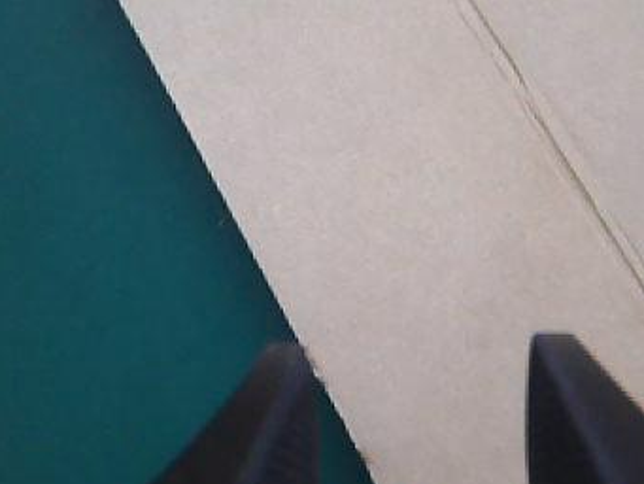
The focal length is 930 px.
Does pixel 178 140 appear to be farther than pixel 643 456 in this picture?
Yes

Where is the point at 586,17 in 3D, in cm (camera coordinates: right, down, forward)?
(8.4, -7.1, 28.6)

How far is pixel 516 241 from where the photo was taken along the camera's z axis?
287 mm

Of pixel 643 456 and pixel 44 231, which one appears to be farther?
pixel 44 231

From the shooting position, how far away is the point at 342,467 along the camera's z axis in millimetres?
296

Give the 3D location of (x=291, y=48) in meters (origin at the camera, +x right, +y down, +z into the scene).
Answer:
(-0.010, -0.064, 0.308)

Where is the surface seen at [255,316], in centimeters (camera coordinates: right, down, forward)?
(-2.1, 2.4, 30.8)

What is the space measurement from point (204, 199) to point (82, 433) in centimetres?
8.5

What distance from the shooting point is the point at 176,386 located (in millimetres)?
312

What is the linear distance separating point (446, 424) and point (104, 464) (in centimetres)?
11.3

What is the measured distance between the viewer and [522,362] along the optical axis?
282 mm

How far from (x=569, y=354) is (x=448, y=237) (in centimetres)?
18.4

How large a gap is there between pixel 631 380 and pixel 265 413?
20.3cm

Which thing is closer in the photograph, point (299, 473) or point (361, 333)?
point (299, 473)

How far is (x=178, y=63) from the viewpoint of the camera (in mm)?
309

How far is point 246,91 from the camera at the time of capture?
1.009 feet

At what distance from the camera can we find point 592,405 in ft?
0.314

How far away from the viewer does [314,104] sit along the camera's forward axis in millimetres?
305

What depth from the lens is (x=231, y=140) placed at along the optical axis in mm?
306

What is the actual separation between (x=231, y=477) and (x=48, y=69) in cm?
27.1

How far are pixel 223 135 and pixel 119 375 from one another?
8.5cm
